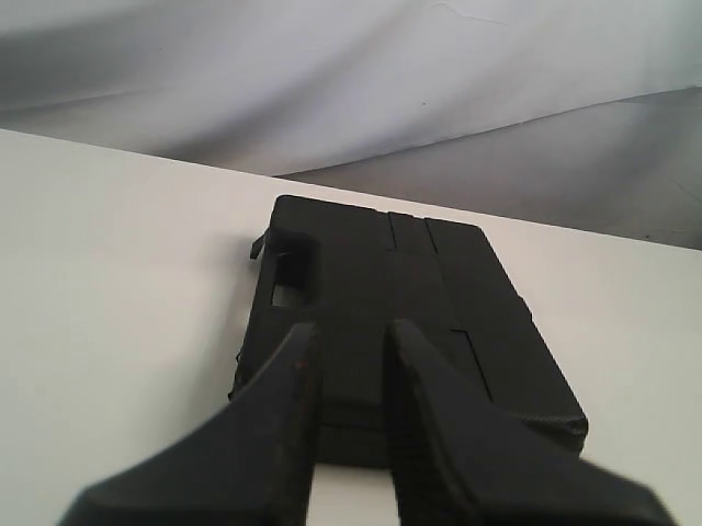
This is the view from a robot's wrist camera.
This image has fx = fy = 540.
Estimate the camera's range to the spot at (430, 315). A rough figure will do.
38 cm

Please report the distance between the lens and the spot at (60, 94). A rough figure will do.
89 cm

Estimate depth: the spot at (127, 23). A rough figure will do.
84 cm

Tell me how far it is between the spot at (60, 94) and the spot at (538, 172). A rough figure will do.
84 cm

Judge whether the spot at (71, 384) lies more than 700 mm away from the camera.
nope

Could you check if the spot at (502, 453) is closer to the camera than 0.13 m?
yep

